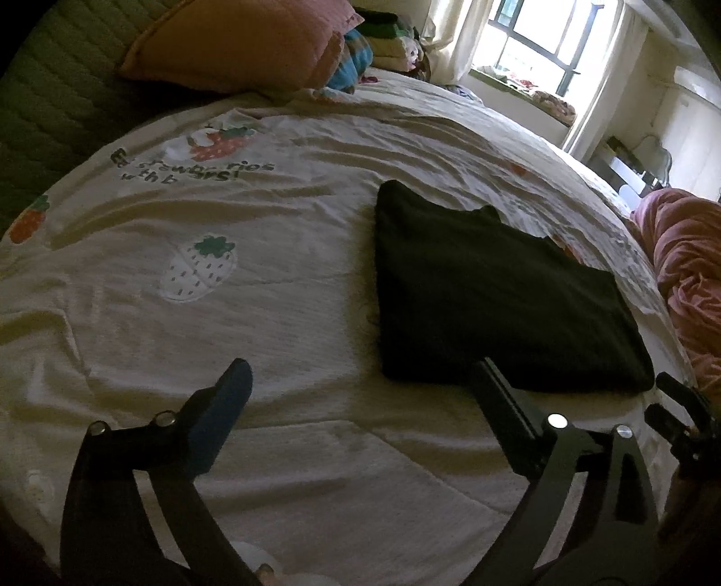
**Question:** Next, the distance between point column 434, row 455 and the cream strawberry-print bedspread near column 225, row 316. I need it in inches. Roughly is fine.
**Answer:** 6 in

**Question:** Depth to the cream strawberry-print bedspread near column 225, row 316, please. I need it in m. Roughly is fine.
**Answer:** 0.17 m

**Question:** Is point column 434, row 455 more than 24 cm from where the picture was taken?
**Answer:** no

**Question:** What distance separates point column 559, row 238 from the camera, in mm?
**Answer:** 385 mm

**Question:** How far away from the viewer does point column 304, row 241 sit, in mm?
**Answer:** 238 mm

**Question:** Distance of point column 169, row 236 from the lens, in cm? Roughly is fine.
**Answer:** 20 cm

